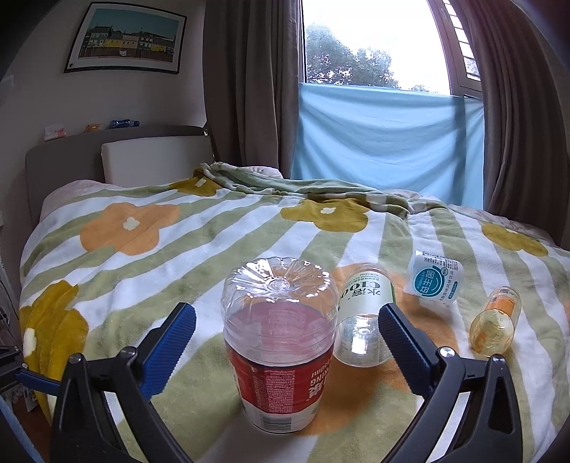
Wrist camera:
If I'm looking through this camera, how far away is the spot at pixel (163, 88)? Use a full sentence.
From where the picture was taken, the spot at pixel (163, 88) is about 0.896 metres away.

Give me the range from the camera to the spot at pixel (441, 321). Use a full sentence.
The camera sees the spot at pixel (441, 321) at a depth of 0.207 metres.

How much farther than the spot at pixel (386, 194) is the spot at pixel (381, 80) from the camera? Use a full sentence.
The spot at pixel (381, 80) is farther from the camera than the spot at pixel (386, 194) by 0.260 metres.

